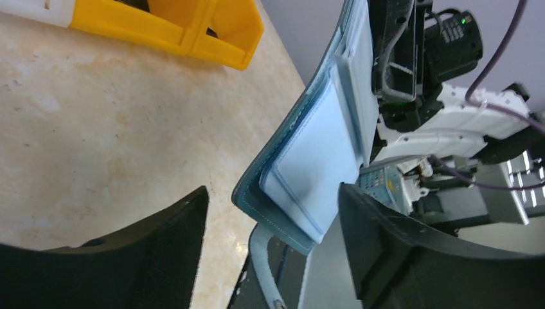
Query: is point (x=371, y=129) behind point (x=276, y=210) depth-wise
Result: Yes.
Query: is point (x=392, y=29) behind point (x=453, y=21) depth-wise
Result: No.
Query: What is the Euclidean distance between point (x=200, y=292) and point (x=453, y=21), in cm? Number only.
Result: 38.1
